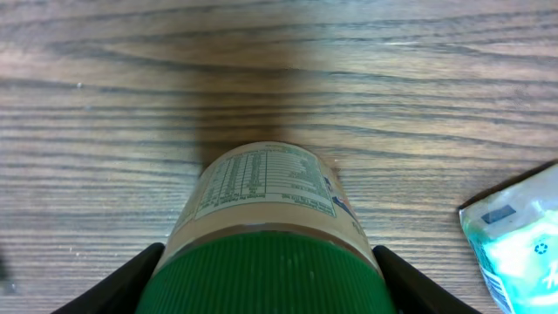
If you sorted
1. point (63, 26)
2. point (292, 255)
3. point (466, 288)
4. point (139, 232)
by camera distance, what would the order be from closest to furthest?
point (292, 255) < point (63, 26) < point (139, 232) < point (466, 288)

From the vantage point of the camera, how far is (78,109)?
0.368ft

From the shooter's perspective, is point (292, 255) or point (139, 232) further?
point (139, 232)

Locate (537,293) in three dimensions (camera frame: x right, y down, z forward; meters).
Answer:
(0.114, 0.060, 0.123)

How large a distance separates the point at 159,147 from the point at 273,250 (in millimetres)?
79

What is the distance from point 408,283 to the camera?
6.9cm

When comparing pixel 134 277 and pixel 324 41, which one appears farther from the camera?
pixel 324 41

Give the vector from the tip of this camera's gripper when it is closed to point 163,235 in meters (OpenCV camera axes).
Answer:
(-0.055, 0.004, 0.043)

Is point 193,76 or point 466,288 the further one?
point 466,288

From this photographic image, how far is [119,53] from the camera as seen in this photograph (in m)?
0.105

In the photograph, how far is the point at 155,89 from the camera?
0.110 meters

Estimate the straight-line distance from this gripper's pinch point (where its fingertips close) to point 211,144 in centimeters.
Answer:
5.4

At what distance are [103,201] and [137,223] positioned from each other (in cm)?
1.8

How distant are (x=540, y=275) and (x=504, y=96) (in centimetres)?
7.7

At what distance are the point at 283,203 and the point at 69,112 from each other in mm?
97

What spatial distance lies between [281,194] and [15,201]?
130 mm

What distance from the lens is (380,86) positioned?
11.3 centimetres

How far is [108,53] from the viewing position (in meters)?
0.105

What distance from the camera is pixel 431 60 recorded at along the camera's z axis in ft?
0.358

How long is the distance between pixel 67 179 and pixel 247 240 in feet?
0.343

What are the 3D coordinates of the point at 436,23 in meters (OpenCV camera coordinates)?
(0.059, -0.049, 0.104)

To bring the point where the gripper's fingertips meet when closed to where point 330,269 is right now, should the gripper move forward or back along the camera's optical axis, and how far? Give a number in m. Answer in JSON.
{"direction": "back", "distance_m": 0.033}

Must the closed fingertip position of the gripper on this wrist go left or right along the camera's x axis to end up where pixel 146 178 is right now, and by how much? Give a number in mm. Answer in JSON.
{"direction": "left", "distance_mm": 57}

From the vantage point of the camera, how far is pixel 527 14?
10.4cm

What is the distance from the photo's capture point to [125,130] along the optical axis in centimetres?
11.6

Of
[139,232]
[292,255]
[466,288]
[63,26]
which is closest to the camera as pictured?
[292,255]

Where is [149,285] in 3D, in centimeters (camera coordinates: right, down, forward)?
(-3.1, 3.2, 6.8)
